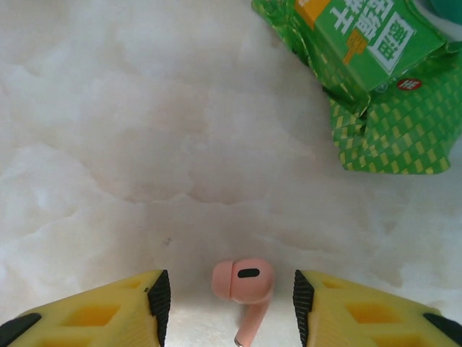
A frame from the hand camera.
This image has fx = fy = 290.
Looking at this photo, which side of the pink earbud located at <244, 281> holds the green packet located at <387, 69>, right or left? Answer: right
Does the right side of the frame lie nearer to the green packet located at <387, 69> than the left side does? Answer: yes
